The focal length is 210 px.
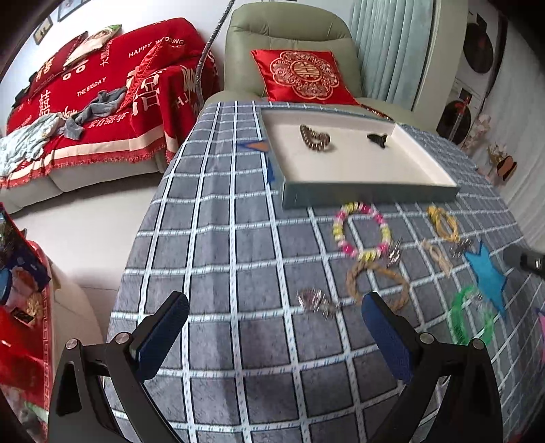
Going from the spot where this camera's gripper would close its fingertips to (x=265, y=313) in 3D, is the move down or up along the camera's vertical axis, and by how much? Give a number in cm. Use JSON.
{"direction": "down", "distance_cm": 2.5}

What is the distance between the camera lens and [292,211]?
0.211m

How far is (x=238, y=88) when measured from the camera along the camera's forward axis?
0.854 meters

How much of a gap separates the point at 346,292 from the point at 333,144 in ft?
0.773

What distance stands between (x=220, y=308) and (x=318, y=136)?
0.855 ft

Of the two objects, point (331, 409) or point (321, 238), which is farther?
point (321, 238)

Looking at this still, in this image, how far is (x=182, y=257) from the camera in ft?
0.567

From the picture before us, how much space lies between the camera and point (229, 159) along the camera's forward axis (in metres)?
0.266

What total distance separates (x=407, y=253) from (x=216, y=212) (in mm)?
202

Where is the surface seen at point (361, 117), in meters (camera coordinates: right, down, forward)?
(0.169, -0.226, 0.340)

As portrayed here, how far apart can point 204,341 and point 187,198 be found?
0.494 feet

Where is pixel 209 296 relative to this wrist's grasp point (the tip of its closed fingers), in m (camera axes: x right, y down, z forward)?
(-0.051, 0.015, 0.023)

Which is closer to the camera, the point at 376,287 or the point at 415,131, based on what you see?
the point at 376,287

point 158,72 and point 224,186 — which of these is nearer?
point 224,186

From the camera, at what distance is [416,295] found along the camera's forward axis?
0.519 ft

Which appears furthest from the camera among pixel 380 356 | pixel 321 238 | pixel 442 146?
pixel 442 146

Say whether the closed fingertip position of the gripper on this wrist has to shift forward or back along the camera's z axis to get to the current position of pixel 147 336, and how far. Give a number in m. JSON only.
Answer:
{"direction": "back", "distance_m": 0.065}

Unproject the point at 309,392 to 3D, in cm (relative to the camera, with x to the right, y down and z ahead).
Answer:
(2.3, 10.9, 11.2)

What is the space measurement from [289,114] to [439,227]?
0.294 meters

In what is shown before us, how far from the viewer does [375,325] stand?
88 mm

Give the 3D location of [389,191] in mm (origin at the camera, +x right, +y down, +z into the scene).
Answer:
(129, -48, 210)

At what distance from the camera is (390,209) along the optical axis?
0.225 metres

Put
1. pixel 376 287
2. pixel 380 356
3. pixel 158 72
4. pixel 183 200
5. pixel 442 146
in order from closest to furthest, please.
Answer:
pixel 380 356 → pixel 376 287 → pixel 183 200 → pixel 442 146 → pixel 158 72

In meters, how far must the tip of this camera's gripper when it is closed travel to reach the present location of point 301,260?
0.053

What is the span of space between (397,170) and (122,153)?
3.297 ft

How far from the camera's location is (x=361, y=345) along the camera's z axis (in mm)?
132

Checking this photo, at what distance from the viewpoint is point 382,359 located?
0.409ft
